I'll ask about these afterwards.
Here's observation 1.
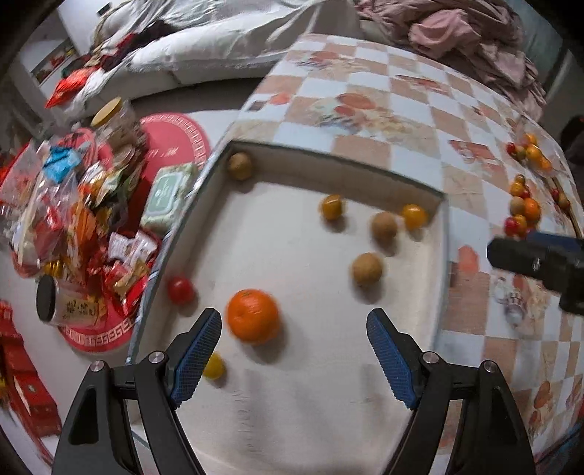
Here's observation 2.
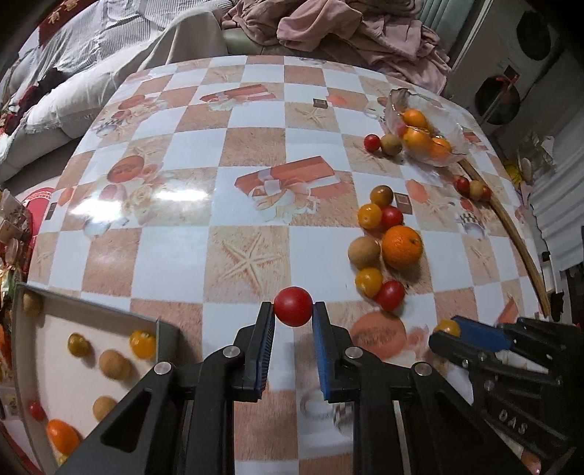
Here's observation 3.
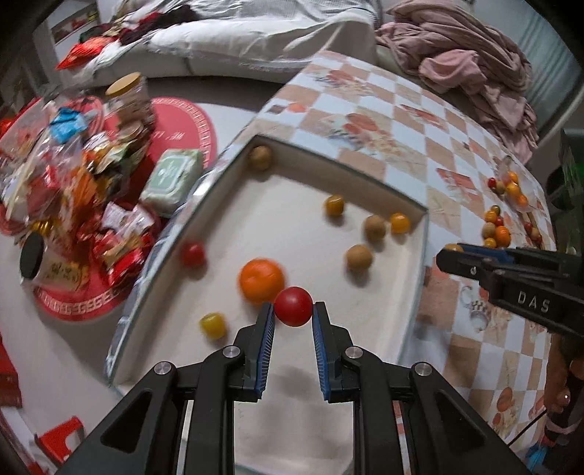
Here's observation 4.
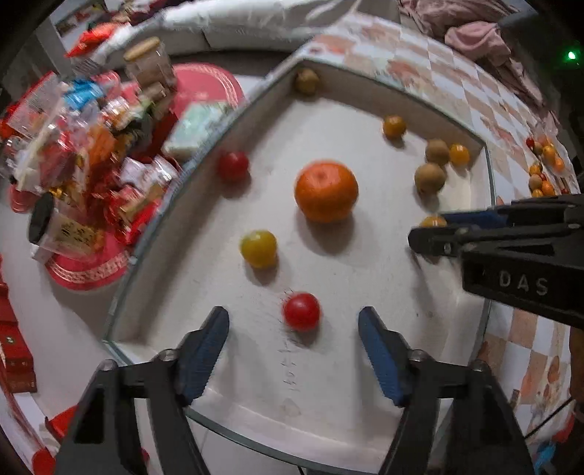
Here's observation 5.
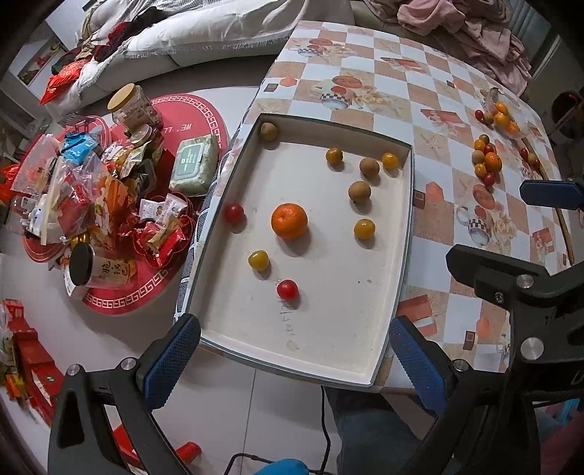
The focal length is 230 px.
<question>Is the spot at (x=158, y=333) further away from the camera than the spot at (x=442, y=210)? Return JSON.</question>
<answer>{"answer": true}</answer>
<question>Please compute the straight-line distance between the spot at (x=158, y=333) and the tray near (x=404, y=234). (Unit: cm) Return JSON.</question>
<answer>{"answer_cm": 99.2}</answer>
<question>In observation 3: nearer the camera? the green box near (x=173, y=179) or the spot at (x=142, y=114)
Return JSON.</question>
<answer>{"answer": "green box near (x=173, y=179)"}</answer>
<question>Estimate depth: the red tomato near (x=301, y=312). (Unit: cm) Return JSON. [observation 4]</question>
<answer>{"answer_cm": 11.2}</answer>
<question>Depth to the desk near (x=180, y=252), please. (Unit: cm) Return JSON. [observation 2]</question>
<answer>{"answer_cm": 16.7}</answer>
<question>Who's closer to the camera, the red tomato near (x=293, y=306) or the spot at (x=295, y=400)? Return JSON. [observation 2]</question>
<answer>{"answer": "red tomato near (x=293, y=306)"}</answer>
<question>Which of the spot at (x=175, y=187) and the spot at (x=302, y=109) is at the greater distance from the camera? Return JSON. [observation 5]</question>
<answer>{"answer": "spot at (x=175, y=187)"}</answer>
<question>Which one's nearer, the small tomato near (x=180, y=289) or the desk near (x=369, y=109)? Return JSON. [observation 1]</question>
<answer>{"answer": "small tomato"}</answer>
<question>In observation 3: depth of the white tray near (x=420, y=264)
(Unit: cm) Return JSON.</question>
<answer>{"answer_cm": 18.8}</answer>
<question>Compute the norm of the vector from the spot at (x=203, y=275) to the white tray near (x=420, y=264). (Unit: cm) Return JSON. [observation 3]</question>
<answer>{"answer_cm": 20.1}</answer>
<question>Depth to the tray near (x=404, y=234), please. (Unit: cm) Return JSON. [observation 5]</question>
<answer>{"answer_cm": 22.9}</answer>
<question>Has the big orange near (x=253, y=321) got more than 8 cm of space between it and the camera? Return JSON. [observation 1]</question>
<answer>{"answer": true}</answer>
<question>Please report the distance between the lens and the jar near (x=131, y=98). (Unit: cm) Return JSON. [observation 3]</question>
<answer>{"answer_cm": 40.8}</answer>
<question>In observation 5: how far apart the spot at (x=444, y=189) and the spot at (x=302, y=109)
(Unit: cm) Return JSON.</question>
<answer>{"answer_cm": 24.3}</answer>
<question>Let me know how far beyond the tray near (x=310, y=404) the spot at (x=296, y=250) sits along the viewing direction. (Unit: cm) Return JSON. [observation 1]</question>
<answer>{"answer_cm": 5.0}</answer>
